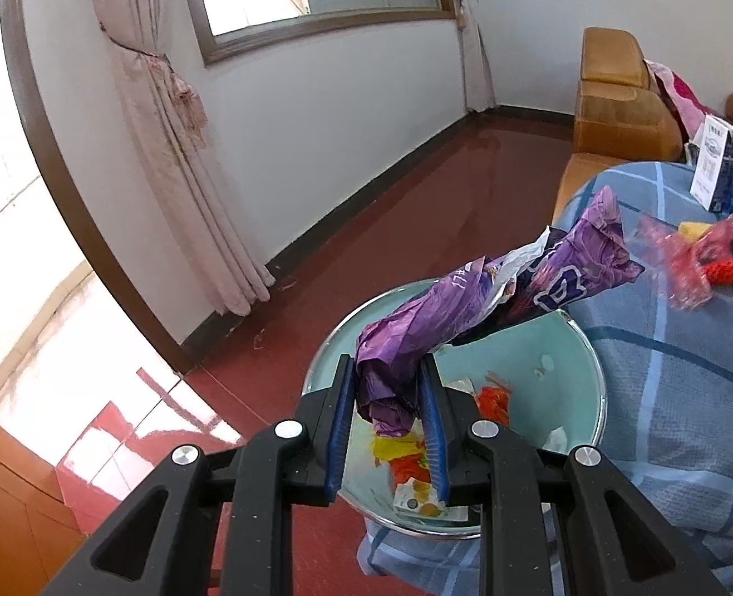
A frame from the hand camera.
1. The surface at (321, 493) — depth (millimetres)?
Roughly 64 mm from the viewpoint.
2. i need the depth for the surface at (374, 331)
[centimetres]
Maybe 11.3 cm.
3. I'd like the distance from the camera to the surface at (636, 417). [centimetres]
Around 16.6 cm.
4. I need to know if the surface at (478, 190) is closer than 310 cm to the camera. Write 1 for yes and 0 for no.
1
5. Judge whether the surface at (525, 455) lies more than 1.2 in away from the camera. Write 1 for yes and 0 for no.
1
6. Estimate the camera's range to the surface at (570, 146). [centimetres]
183.5 cm.
